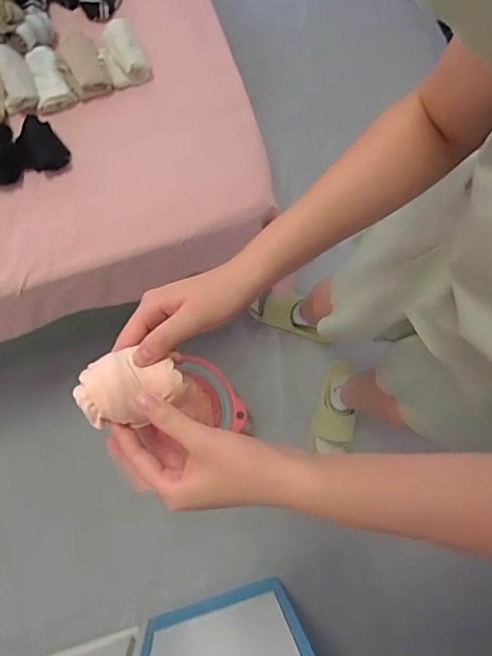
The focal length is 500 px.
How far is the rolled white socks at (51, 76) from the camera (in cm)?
81.7
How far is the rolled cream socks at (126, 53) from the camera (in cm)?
81.5
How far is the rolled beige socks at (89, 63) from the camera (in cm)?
80.4
